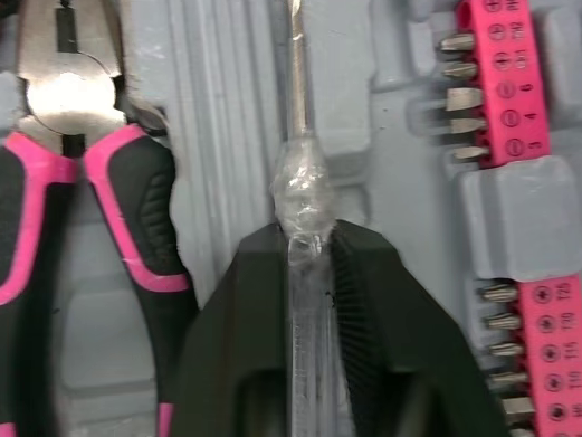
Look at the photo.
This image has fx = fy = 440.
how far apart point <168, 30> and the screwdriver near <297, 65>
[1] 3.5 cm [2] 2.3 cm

1

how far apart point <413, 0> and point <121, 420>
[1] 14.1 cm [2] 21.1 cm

1

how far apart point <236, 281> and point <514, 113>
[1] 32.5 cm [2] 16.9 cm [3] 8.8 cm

3

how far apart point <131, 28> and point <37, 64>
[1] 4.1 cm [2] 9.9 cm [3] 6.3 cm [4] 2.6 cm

4

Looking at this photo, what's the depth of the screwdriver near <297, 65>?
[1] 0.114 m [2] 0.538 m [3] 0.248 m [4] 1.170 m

1

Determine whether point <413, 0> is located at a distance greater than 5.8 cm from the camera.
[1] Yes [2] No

1

